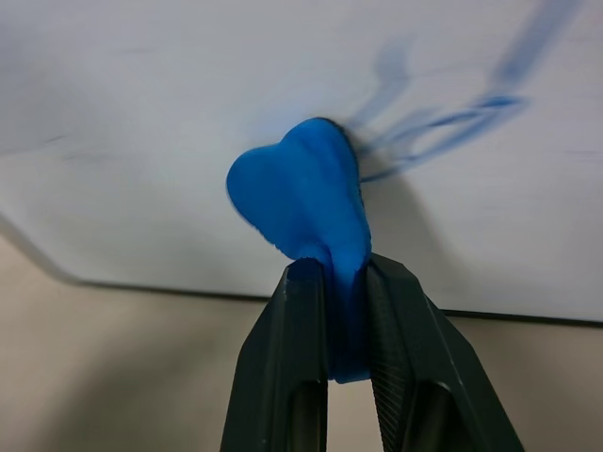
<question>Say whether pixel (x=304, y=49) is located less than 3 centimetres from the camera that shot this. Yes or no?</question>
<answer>No.</answer>
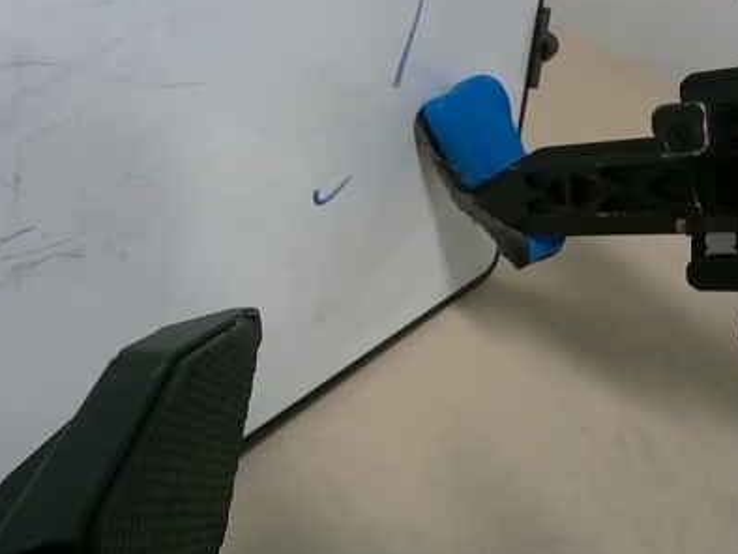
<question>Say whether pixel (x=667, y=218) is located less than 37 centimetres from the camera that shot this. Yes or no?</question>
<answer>Yes.</answer>
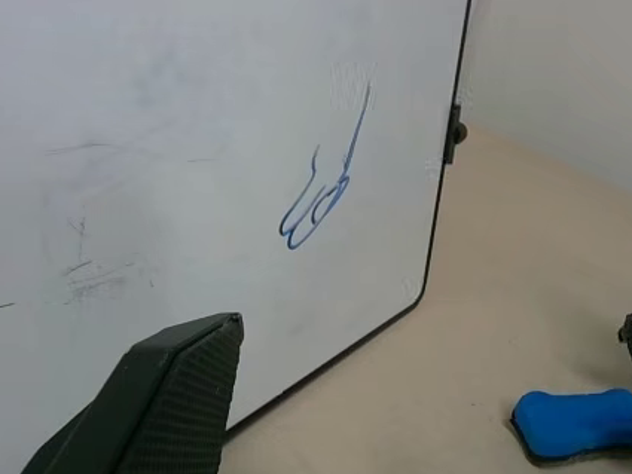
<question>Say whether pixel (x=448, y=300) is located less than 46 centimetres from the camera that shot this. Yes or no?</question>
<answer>Yes.</answer>
